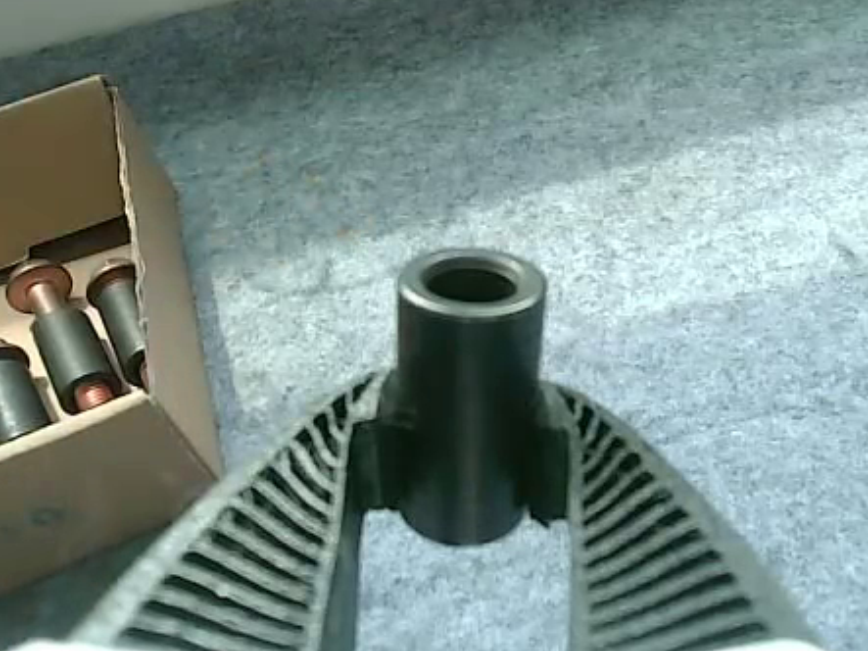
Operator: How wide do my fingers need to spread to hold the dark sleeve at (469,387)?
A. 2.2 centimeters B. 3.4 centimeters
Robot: A
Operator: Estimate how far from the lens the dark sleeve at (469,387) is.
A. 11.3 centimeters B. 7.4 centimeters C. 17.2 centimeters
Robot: A
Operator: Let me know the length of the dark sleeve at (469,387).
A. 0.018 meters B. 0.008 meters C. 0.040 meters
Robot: C
